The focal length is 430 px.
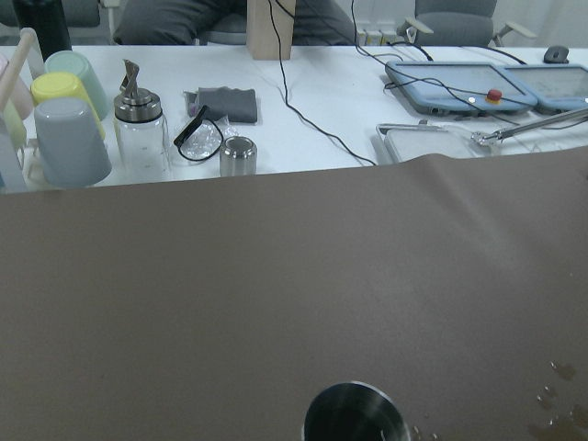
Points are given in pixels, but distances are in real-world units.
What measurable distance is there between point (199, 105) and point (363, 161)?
1.042 ft

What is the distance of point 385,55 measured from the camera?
113.5 cm

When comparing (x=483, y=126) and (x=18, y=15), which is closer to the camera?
(x=18, y=15)

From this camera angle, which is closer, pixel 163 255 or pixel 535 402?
pixel 535 402

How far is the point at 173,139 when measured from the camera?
0.727 meters

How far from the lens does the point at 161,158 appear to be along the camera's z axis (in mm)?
518

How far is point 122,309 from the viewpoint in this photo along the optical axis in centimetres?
34.8

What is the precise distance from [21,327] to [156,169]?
243mm

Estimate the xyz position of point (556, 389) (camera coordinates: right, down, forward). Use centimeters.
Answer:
(20.7, 13.2, 33.7)

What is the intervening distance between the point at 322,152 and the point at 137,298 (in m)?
0.476

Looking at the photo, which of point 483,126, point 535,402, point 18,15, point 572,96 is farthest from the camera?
point 572,96

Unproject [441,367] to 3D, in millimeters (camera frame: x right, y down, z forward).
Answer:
(117, 115, 341)

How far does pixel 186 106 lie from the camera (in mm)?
814

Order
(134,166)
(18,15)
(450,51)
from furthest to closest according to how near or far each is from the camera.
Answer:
(450,51) → (18,15) → (134,166)

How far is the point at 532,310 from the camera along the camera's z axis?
0.397m

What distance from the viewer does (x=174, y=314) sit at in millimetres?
350

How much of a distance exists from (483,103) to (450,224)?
0.546m

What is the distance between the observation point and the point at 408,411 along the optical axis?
310 millimetres

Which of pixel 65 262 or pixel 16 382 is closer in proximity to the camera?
pixel 16 382

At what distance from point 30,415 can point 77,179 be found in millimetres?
280

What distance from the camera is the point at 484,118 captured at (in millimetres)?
905

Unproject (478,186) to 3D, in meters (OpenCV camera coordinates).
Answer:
(0.231, -0.047, 0.538)

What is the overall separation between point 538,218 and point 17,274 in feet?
1.787
